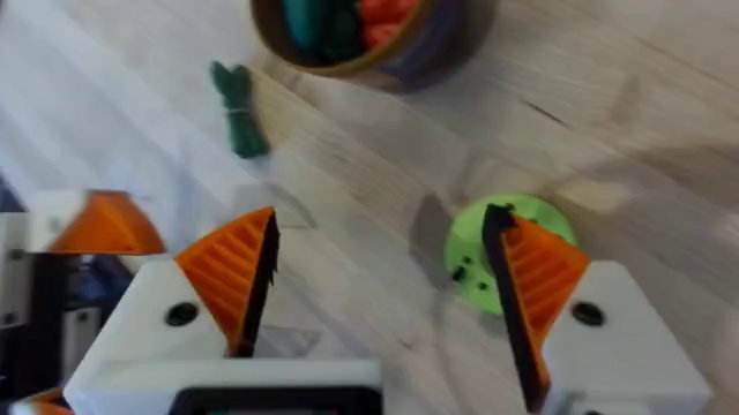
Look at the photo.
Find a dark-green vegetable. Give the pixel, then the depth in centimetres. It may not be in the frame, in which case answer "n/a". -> (237,110), 40.2 centimeters
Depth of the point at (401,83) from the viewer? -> Around 33.4 centimeters.
